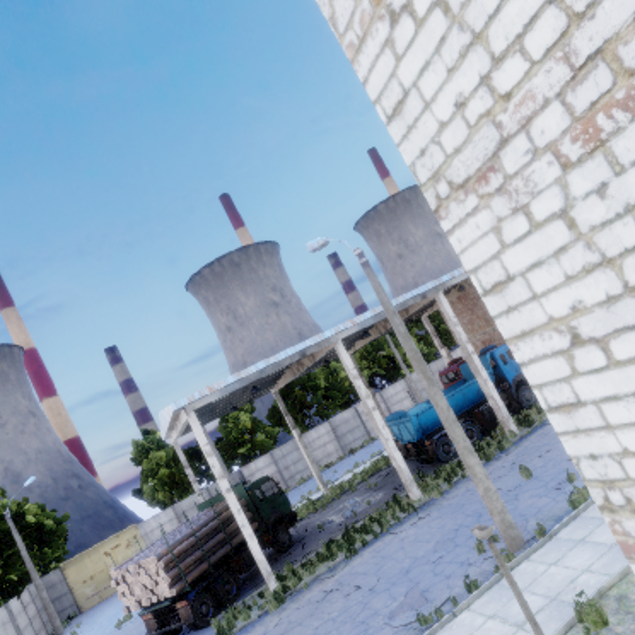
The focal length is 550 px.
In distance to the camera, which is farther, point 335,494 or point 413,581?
point 335,494

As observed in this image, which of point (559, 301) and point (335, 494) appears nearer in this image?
point (559, 301)

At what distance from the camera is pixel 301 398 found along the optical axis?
51.2 m

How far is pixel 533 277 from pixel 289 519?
25.3 m

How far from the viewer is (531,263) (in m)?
4.63

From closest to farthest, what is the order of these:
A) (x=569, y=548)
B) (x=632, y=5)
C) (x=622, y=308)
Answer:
1. (x=632, y=5)
2. (x=622, y=308)
3. (x=569, y=548)

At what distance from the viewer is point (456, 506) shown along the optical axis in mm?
19754

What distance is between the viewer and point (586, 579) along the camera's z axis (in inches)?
428

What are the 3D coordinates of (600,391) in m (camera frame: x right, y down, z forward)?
(2.41, 0.64, 4.51)

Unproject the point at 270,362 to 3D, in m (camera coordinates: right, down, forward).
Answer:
(-1.84, 1.90, 22.37)

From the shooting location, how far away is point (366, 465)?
39.4 meters

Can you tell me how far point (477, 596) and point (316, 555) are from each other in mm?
10501

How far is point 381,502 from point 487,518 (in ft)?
32.1

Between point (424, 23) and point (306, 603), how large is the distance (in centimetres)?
1802

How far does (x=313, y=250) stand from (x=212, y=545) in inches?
538

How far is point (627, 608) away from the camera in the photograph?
9330mm

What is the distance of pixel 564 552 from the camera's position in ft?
40.7

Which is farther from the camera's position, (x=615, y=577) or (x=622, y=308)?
(x=615, y=577)

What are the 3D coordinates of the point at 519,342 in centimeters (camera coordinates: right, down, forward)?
(195, 25, 513)

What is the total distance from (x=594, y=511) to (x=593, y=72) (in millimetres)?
13157

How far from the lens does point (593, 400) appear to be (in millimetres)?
4609

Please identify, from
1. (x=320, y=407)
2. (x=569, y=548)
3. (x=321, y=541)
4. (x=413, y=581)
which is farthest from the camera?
(x=320, y=407)

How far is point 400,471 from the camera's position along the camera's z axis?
2353 cm
